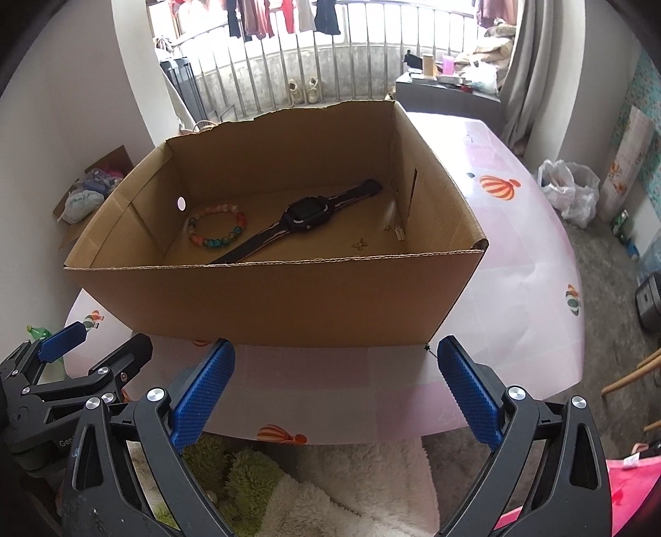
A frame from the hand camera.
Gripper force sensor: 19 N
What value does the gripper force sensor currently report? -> The gripper force sensor reports 19 N.
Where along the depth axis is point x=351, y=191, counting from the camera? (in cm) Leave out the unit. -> 30.9
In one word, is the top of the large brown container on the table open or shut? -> Open
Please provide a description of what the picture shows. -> The picture shows an open cardboard box holding a black watch and a beaded bracelet on a table with a pale pink covering, with blue-padded gripper jaws in the foreground and clothes hanging by a railing in the background.
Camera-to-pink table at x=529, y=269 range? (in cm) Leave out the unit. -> 23.3
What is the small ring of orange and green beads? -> It is a beaded bracelet.
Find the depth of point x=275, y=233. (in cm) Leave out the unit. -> 27.6
